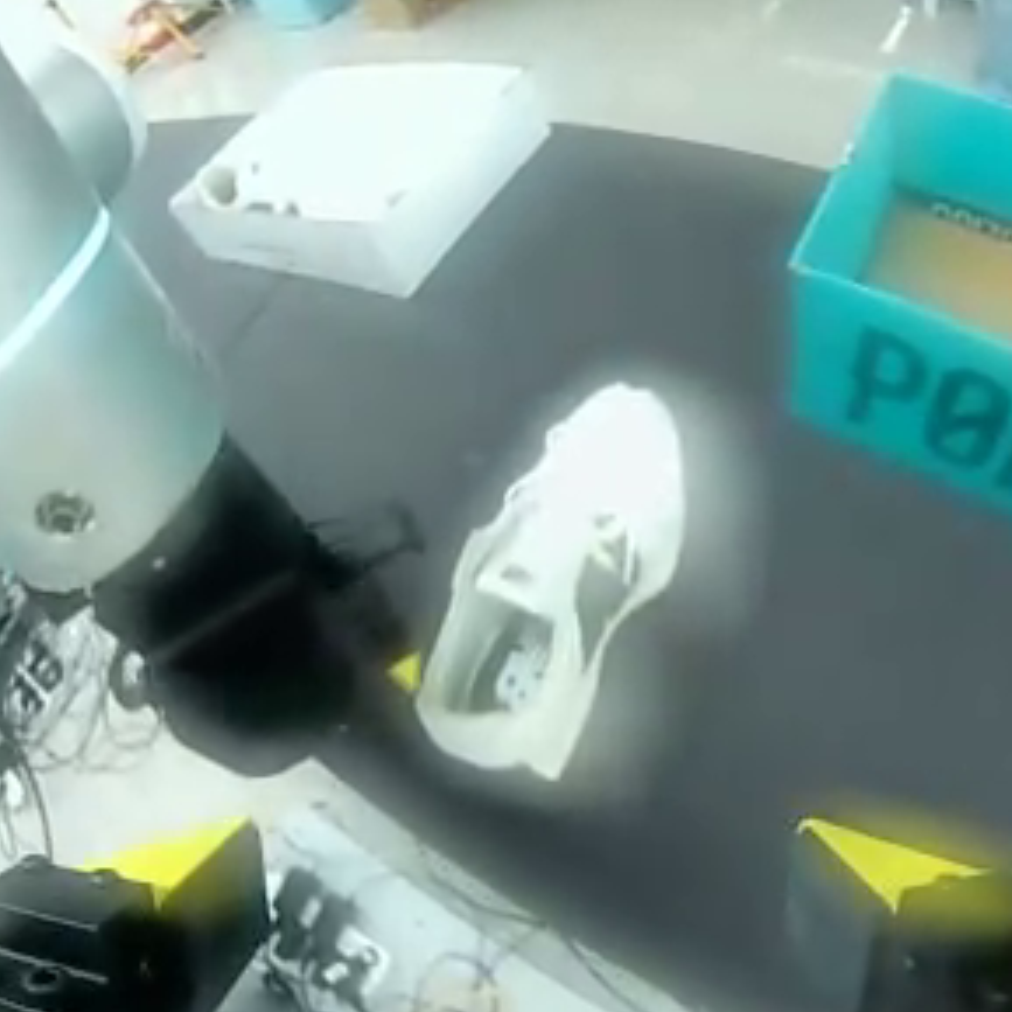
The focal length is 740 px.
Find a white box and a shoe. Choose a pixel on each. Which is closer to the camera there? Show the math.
White box: at (369, 169), depth ≈ 65.6 cm
Shoe: at (579, 548), depth ≈ 44.7 cm
Depths: 44.7 < 65.6
Closer to the camera: shoe
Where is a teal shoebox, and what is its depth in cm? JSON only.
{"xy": [898, 379], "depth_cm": 42.5}
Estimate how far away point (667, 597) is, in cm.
50.8
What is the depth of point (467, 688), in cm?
45.9
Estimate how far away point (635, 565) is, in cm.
47.7
